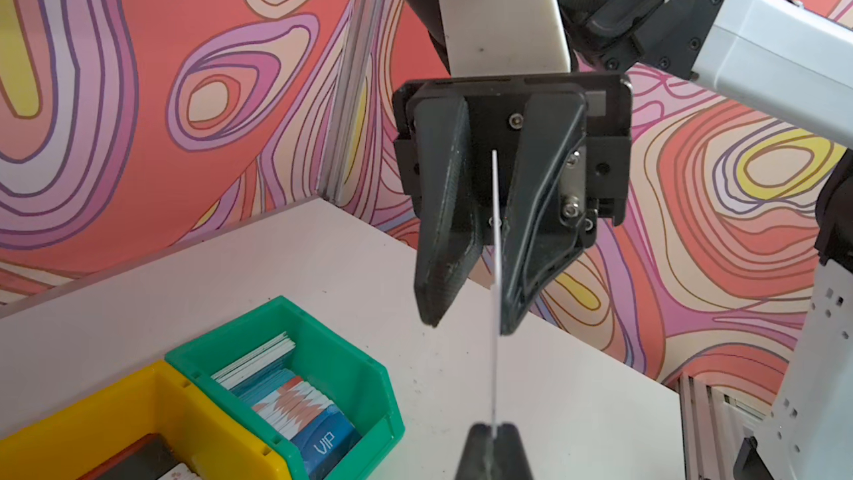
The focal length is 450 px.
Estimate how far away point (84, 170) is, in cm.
49.7
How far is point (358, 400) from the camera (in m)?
0.449
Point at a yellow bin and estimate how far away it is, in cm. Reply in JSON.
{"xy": [50, 453], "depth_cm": 30.8}
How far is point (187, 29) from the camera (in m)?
0.543
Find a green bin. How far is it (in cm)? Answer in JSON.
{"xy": [328, 362], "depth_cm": 45.6}
